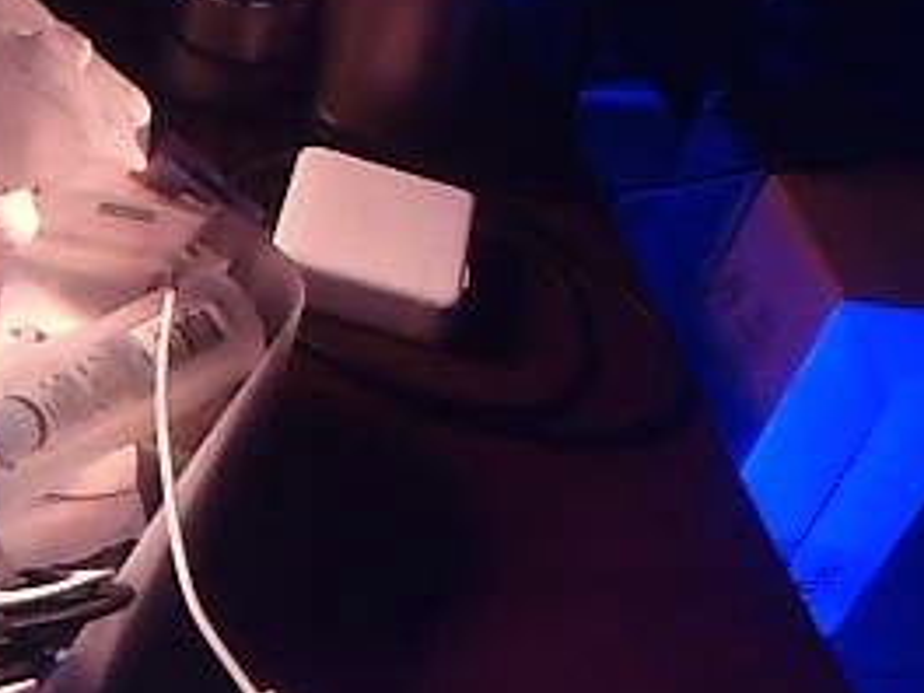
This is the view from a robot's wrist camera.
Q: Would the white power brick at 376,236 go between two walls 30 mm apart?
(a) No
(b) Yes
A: a
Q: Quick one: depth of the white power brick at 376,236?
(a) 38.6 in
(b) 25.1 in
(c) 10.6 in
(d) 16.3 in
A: b
